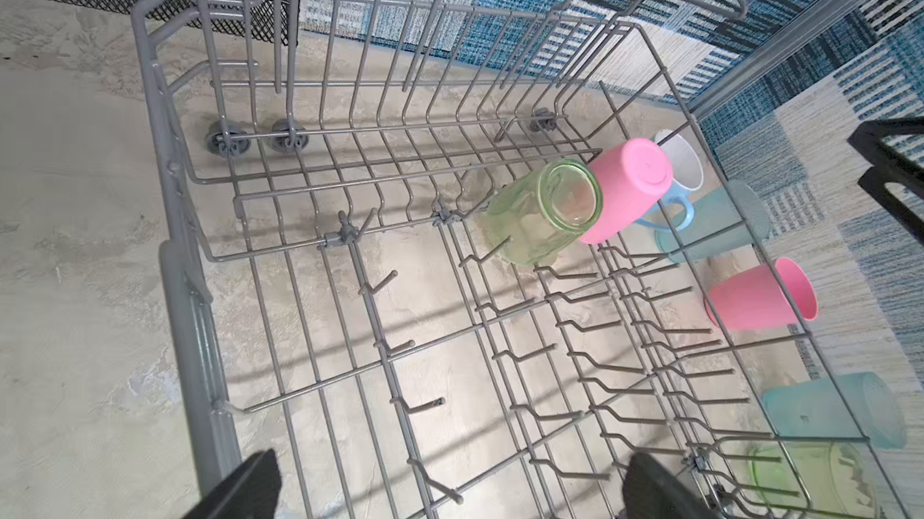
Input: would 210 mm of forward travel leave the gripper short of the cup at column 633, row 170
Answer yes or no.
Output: yes
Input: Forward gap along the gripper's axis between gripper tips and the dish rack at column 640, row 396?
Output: The dish rack: 267 mm.
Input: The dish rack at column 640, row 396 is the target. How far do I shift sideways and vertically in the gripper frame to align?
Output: Move the gripper 228 mm to the right and 251 mm down.
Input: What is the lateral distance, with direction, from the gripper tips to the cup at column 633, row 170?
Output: Estimate: 176 mm to the right.
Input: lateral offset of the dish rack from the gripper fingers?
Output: Just about 228 mm to the right.
